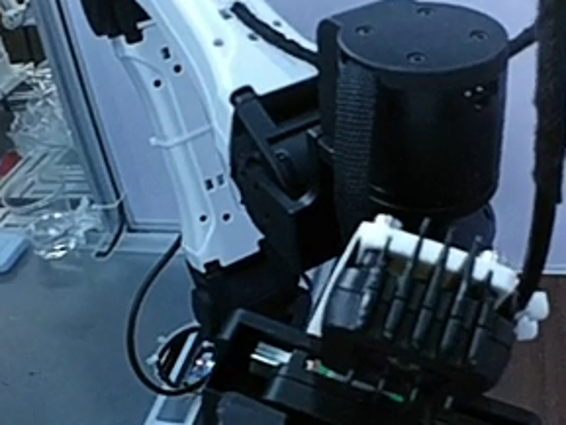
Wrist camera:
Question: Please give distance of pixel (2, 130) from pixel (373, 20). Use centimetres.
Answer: 122.8 centimetres

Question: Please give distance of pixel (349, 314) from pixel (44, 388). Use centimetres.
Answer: 59.7 centimetres

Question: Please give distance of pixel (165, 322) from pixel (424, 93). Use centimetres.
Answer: 55.3 centimetres

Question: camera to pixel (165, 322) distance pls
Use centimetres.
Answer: 70.3 centimetres

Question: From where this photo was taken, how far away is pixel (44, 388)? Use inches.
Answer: 25.3 inches

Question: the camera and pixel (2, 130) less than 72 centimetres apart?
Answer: No

